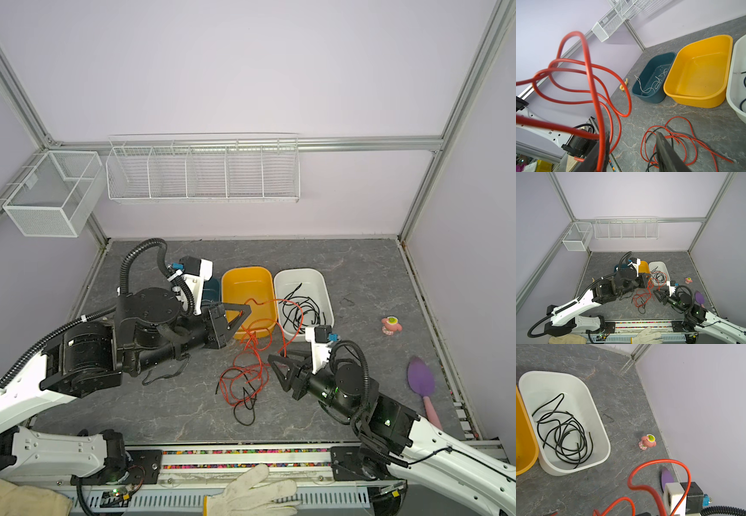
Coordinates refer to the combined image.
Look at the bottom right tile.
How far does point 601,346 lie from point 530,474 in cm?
54.0

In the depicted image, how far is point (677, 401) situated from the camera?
771 mm

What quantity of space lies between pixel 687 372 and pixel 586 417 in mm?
425

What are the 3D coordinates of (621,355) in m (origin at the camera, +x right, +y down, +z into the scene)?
(-0.034, -0.299, 0.841)

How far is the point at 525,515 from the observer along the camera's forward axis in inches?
16.23

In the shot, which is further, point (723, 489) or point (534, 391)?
point (723, 489)

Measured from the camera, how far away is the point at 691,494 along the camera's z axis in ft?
0.745

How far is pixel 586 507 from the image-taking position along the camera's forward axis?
482mm

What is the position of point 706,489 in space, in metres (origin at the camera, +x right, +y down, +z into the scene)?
(0.299, 0.219, 0.691)

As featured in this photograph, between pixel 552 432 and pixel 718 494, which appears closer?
pixel 552 432

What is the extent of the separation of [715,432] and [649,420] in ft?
0.864

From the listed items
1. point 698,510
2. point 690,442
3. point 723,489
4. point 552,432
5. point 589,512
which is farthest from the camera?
point 690,442

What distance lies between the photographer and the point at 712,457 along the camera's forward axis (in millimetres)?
668

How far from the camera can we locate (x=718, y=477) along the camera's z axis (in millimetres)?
653

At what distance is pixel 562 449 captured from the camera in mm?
501

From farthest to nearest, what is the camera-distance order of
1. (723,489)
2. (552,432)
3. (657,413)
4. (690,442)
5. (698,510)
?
1. (657,413)
2. (690,442)
3. (723,489)
4. (552,432)
5. (698,510)

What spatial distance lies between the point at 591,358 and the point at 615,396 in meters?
0.152

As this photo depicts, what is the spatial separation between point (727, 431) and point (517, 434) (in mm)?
609

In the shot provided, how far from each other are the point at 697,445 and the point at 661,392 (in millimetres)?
274

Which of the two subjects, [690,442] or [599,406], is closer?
[599,406]

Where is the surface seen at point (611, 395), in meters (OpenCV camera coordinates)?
(-0.061, -0.114, 0.702)

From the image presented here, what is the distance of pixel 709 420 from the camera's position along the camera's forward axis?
2.189 feet

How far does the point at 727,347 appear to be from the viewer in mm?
609
